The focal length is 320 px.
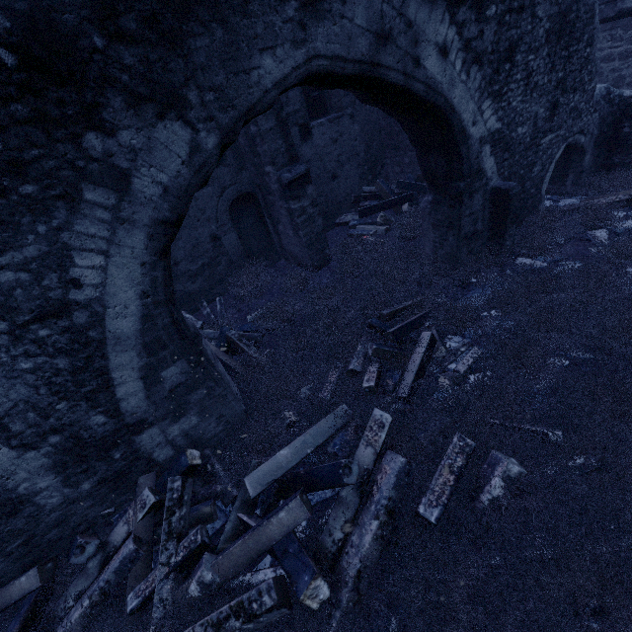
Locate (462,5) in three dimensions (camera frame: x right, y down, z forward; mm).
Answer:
(1625, -3442, 3502)

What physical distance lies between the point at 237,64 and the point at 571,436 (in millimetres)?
4662

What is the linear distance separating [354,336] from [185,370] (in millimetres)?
2529

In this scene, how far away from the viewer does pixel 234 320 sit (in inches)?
270

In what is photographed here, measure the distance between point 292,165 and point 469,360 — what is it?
4.93 meters

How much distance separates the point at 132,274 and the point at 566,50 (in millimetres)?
6828

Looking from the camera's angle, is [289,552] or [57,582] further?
[57,582]

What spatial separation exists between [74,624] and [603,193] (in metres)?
10.6

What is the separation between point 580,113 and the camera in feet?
18.7

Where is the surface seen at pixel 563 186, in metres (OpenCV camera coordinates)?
(5.46, -2.86, 6.97)

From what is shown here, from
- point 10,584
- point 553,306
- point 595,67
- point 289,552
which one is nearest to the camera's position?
point 289,552

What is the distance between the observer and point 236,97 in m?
2.70

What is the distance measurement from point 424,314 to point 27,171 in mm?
4722

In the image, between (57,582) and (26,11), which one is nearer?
(26,11)

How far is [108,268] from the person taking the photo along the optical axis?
8.84 feet

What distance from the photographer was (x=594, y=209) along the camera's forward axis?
617 centimetres

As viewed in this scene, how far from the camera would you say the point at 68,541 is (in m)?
3.46

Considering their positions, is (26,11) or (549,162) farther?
(549,162)

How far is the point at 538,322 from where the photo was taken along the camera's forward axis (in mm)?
4324

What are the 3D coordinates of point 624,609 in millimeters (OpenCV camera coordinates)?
(2007, 1910, 2055)

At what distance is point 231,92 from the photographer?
8.73ft

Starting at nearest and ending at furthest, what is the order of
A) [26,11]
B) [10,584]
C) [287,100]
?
1. [26,11]
2. [10,584]
3. [287,100]

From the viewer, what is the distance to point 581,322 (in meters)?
4.14
